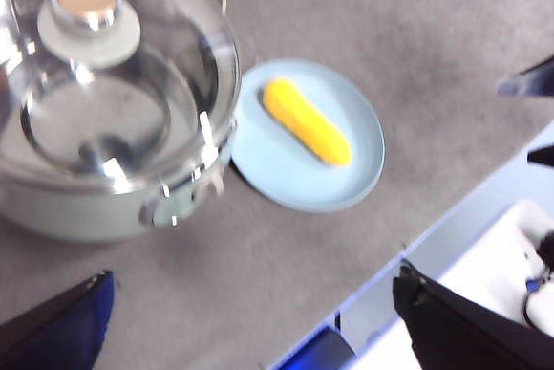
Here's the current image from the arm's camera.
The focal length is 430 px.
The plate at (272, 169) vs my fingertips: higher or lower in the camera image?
Higher

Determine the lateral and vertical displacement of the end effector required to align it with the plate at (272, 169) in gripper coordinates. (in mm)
Right: 20 millimetres, down: 76 millimetres

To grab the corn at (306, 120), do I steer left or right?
Right

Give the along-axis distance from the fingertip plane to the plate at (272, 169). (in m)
Roughly 0.362 metres

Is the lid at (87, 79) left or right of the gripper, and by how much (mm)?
Left: 172 millimetres

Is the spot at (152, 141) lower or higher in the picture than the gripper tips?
Higher

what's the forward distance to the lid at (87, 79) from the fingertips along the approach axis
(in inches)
Roughly 13.5 inches

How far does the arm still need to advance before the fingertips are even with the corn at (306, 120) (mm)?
Roughly 388 millimetres

